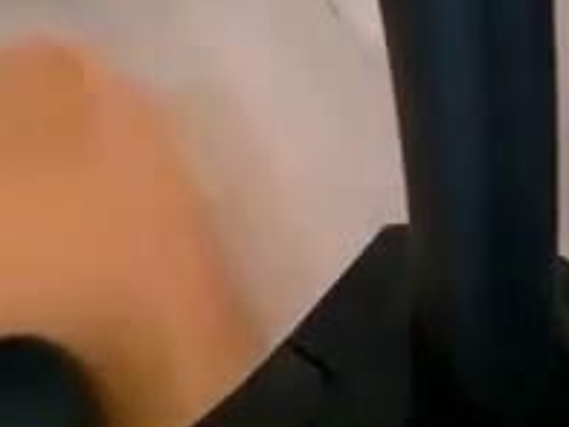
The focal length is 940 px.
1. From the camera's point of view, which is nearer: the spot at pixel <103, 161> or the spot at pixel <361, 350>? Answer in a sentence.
That would be the spot at pixel <361, 350>.
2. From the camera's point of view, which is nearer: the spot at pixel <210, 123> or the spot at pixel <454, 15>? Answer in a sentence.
That would be the spot at pixel <454, 15>.
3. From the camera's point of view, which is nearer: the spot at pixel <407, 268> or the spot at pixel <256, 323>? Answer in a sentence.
That would be the spot at pixel <407, 268>.
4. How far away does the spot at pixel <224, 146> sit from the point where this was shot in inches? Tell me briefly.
Approximately 12.3 inches.
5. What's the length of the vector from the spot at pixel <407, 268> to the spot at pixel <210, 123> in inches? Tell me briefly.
Best guess: 9.0 inches.
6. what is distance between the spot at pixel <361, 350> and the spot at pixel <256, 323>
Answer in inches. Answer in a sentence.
That's roughly 9.4 inches.
